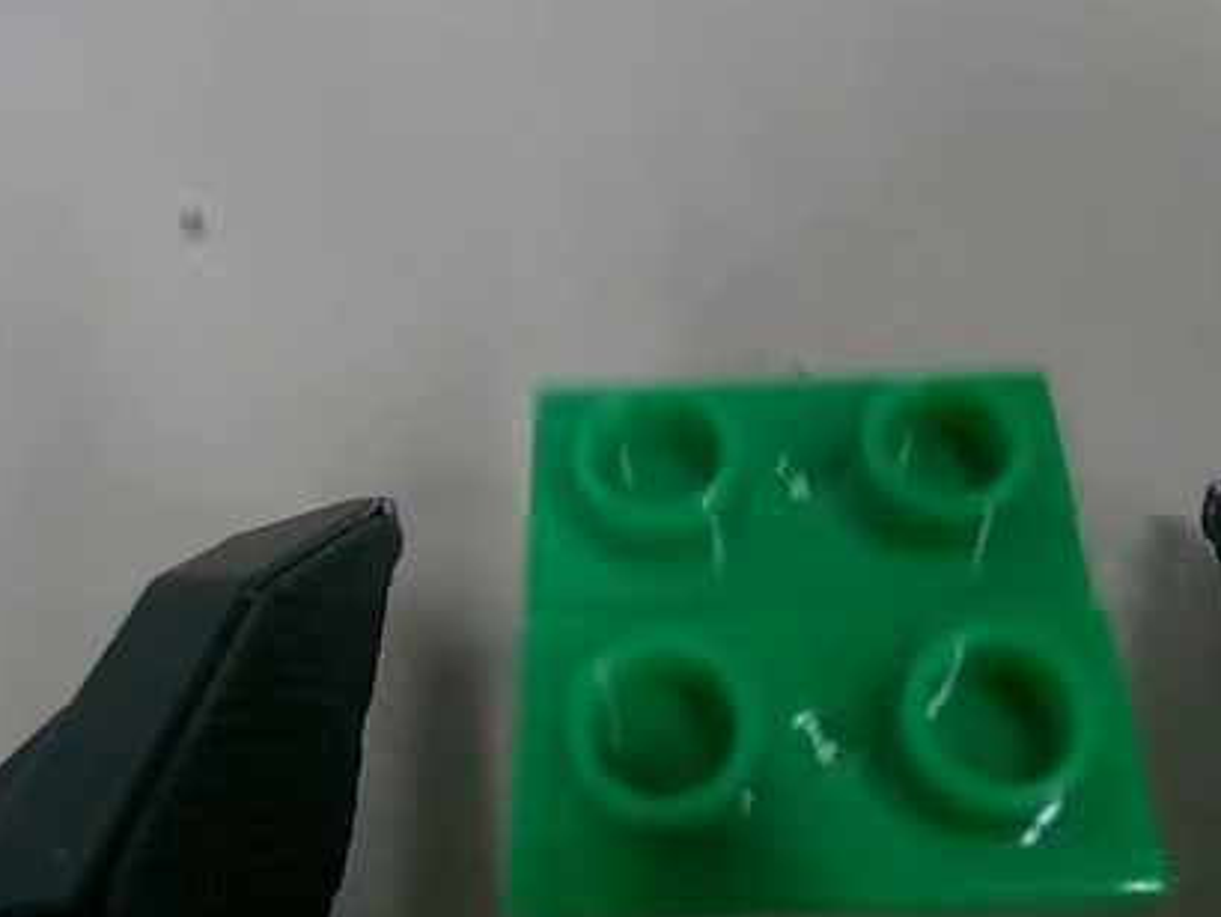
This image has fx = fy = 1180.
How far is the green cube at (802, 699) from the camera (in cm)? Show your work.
Actual size ~ 3.5 cm
Endpoints: (521, 709), (1122, 688)
Apparent size = sqrt((1122 - 521)**2 + (709 - 688)**2) = 601 px
Depth = focal length * actual size / apparent size = 1180 * 3.5 / 601 = 6.9 cm
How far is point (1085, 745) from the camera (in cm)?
6.5
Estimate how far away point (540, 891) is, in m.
0.063
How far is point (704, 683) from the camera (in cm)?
6.9
